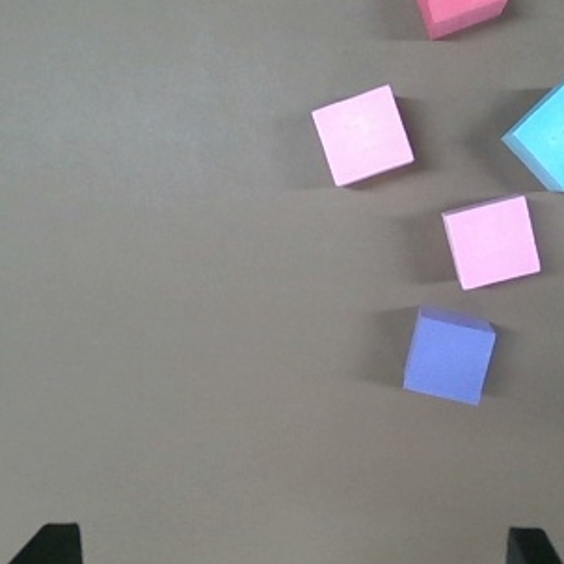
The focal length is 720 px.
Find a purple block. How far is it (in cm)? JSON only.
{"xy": [360, 129], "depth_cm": 55.3}
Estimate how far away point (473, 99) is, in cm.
59.9
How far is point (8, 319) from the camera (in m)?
0.661
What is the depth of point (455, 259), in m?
0.580
